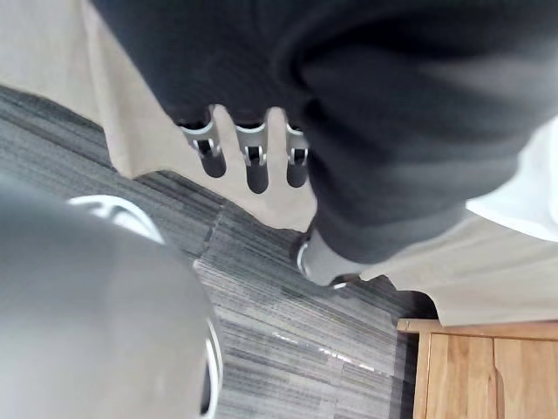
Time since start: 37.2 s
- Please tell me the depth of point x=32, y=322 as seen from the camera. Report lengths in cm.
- approx. 9.5 cm
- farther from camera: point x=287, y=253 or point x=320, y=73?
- point x=287, y=253
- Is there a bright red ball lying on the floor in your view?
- No, there is no red ball on the floor.
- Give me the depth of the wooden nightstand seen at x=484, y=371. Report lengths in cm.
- approx. 54.8 cm
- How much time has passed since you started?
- 37.2 seconds have passed since I started.
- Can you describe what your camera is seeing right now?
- I see dark fabric hanging beside a pale cloth, with a grey plank-patterned floor below, a light wooden piece of furniture in the lower right corner, and a blurry grey object close up on the left.
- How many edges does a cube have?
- Twelve edges
